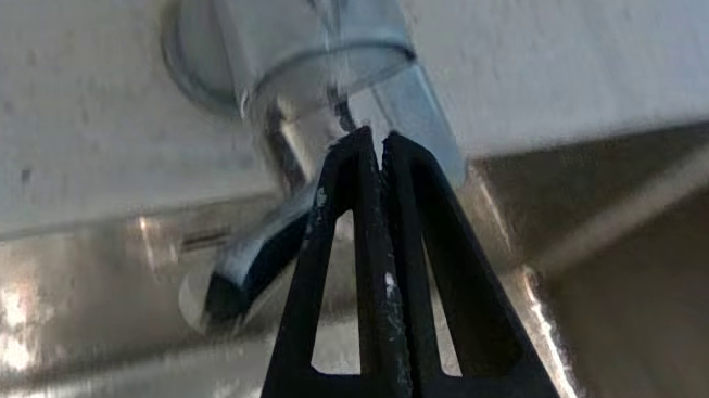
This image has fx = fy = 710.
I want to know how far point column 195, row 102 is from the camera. 26.7cm
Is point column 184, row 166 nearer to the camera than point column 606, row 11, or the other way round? point column 184, row 166
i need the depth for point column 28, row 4 26.5cm
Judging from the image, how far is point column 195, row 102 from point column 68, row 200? 6.0cm
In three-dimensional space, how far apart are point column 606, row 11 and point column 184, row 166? 25.5cm
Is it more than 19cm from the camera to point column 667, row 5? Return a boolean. true
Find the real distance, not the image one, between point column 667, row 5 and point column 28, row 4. 33.4cm
